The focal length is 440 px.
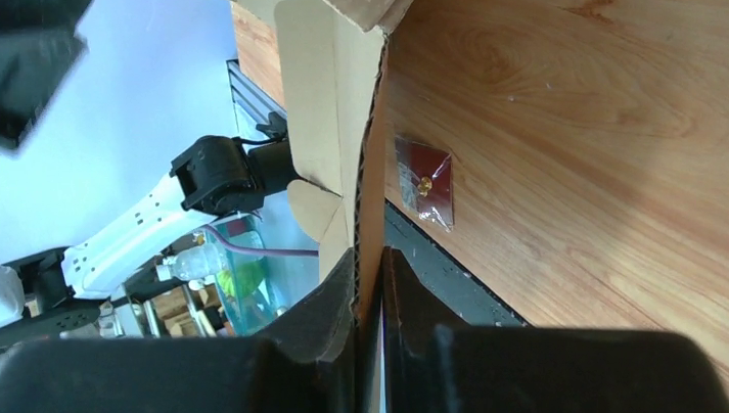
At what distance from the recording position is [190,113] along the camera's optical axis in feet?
2.586

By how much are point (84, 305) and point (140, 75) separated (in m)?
0.377

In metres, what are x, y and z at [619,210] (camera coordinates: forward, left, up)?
(0.218, -0.129, -0.002)

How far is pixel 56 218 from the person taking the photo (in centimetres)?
76.0

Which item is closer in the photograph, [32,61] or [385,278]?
[385,278]

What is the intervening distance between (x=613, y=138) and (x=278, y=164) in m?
0.391

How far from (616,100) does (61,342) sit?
0.749 feet

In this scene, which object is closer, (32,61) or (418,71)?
(32,61)

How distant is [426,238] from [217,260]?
628 millimetres

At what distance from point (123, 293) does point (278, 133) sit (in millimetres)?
503

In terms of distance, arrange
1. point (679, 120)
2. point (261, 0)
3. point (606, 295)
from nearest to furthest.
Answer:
point (679, 120), point (606, 295), point (261, 0)

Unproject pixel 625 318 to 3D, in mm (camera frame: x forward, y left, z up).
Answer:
(235, -142, -61)

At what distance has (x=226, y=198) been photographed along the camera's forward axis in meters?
0.491

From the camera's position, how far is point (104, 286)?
0.534 metres

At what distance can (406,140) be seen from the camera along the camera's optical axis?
1.195 feet

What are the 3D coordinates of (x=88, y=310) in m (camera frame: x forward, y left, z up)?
(0.542, 0.338, -0.127)

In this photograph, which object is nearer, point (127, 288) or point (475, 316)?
point (475, 316)

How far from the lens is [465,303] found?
1.188 feet

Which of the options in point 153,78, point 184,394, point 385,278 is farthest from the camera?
point 153,78

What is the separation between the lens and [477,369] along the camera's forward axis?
32 mm

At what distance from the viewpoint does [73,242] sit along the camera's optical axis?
31.36 inches

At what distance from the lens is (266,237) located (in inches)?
36.42

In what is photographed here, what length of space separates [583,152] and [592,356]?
220 millimetres
